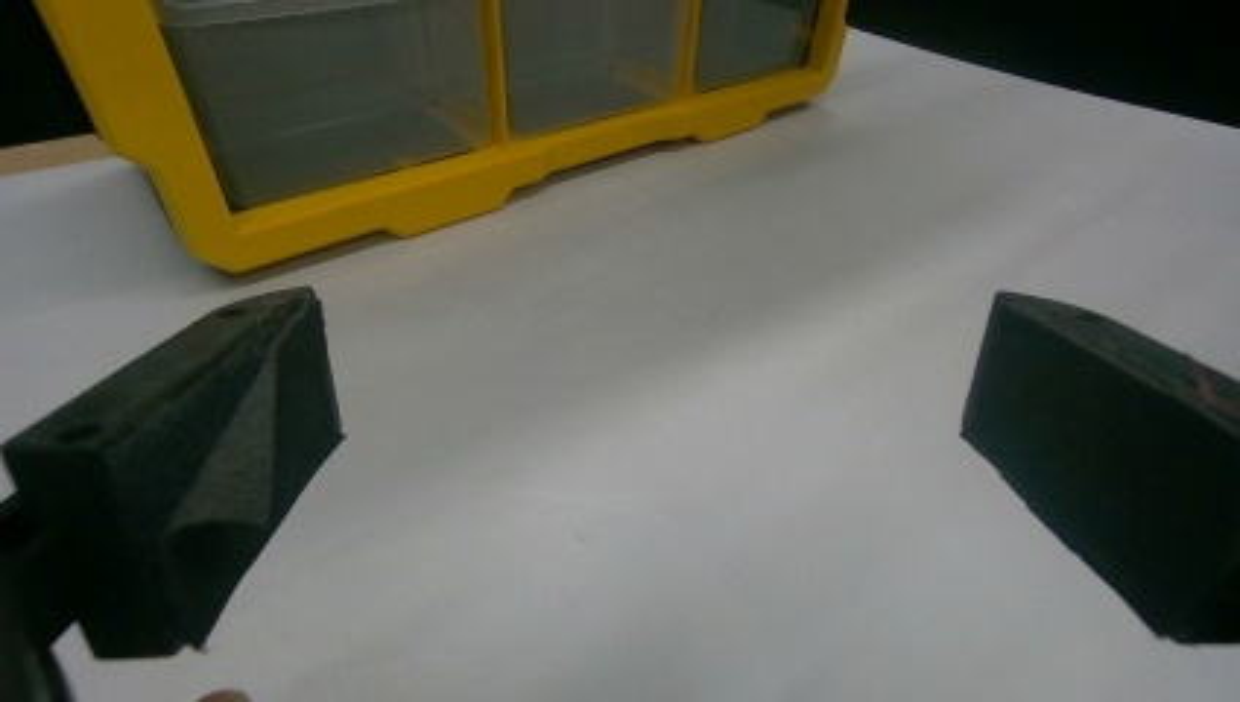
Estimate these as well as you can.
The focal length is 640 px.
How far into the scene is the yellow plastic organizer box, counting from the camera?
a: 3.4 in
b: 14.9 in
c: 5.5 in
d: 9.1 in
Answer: d
